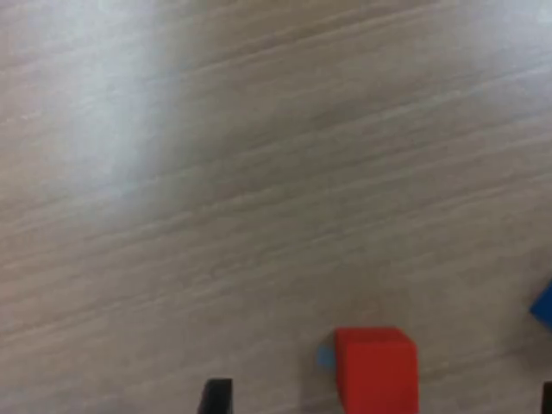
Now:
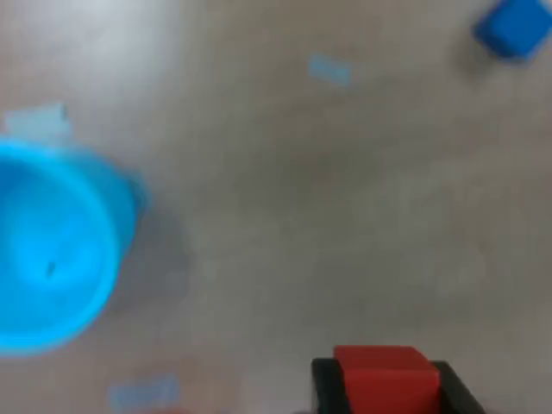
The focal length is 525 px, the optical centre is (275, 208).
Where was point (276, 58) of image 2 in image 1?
[270, 351]
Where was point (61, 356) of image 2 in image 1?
out of view
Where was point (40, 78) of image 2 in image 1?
out of view
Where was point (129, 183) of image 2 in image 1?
out of view
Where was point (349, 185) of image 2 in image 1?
out of view
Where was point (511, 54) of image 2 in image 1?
out of view
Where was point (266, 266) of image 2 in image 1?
out of view
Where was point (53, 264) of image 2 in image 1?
out of view
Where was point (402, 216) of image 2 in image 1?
out of view
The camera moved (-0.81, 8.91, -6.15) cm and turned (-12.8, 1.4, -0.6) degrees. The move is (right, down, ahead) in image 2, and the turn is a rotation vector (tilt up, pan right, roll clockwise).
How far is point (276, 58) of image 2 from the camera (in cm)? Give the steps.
In image 1: (270, 351)
Lens distortion: small
With the camera's turn undone = (270, 351) rotated by (12.8, -1.4, 0.6) degrees = (257, 230)
Shift in y = 230 - 58 = 172 px
Pixels from centre = 230 - 208 = 22 px
Depth = (focal length * move down - pixels from centre * move ahead) / shift = (525 * 8.91 - 22 * (-6.15)) / 172 = (4677.75 - (-135.3)) / 172 = 4813.05 / 172 = 28.0 cm
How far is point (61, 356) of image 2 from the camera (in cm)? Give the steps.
In image 1: out of view, so can't triangulate
Estimated depth ~ 32.1 cm
